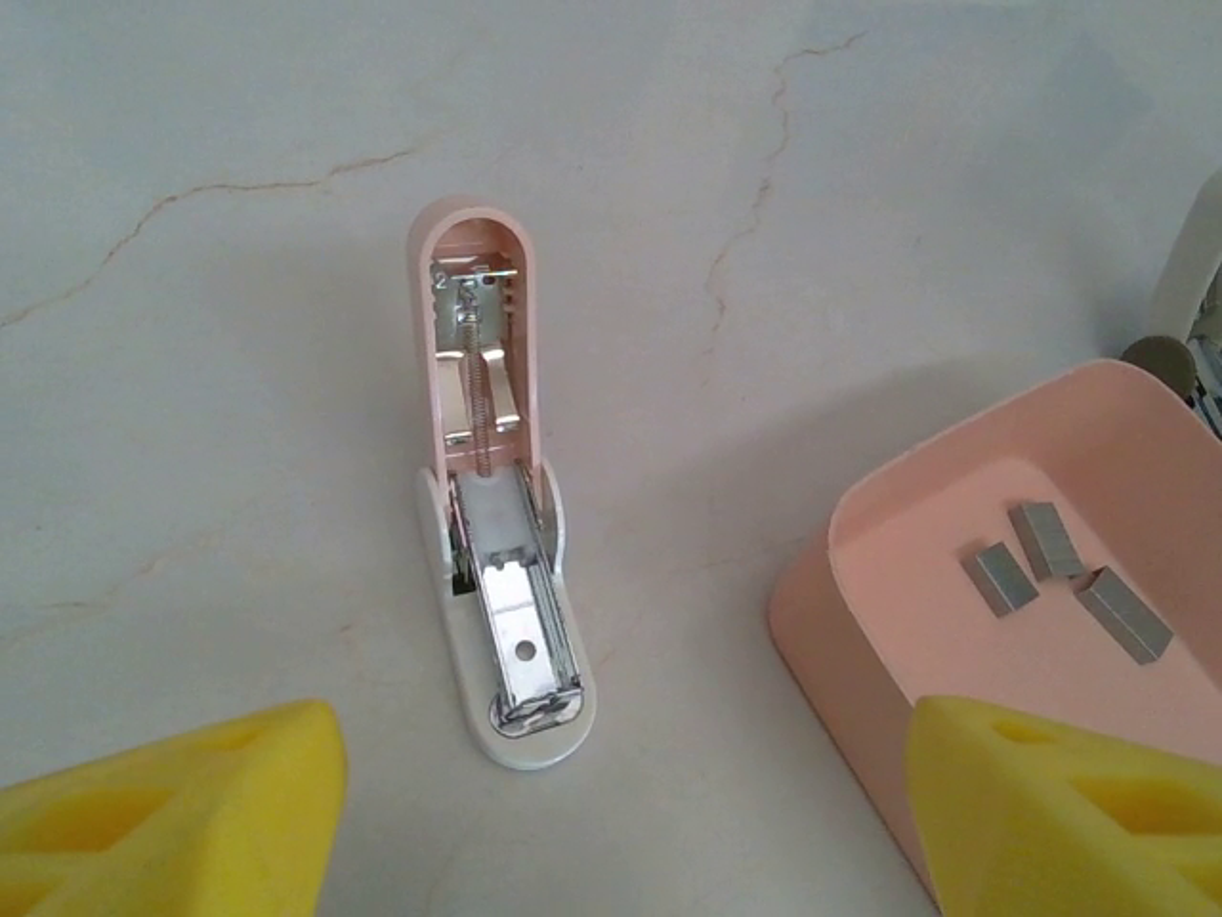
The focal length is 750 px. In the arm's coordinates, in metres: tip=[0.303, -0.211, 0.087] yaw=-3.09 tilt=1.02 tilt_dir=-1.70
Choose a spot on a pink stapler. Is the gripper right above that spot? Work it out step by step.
Pink stapler: pixel (489, 505)
Going straight down, the gripper lands at: (525, 804)
Gap right in the image ≈ -0.014 m
Gap up in the image ≈ 0.056 m
Image right, in the arm's axes = (cos(yaw), sin(yaw)) = (cos(-3.09), sin(-3.09)) = (-0.999, -0.052)
Image up, in the arm's axes = (-sin(yaw), cos(yaw)) = (0.052, -0.999)
Move = gap right * image right + gap up * image up = -0.014 * (-0.999, -0.052) + 0.056 * (0.052, -0.999) = (0.017, -0.055) m
Goal = tip + move = (0.303, -0.211) + (0.017, -0.055) = (0.320, -0.266) m
Length of the move = sqrt(0.017^2 + (-0.055)^2) = 0.058 m
Lined up (within 0.02 m)? 0.058 >= 0.02, so no
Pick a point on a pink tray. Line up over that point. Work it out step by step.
Pink tray: pixel (1096, 419)
Going straight down, the gripper lands at: (525, 804)
Gap right in the image ≈ 0.153 m
Gap up in the image ≈ 0.100 m
Image right, in the arm's axes = (cos(yaw), sin(yaw)) = (cos(-3.09), sin(-3.09)) = (-0.999, -0.052)
Image up, in the arm's axes = (-sin(yaw), cos(yaw)) = (0.052, -0.999)
Move = gap right * image right + gap up * image up = 0.153 * (-0.999, -0.052) + 0.100 * (0.052, -0.999) = (-0.148, -0.108) m
Goal = tip + move = (0.303, -0.211) + (-0.148, -0.108) = (0.155, -0.319) m
Length of the move = sqrt((-0.148)^2 + (-0.108)^2) = 0.183 m
Already lined up (within 0.02 m)? 0.183 >= 0.02, so no
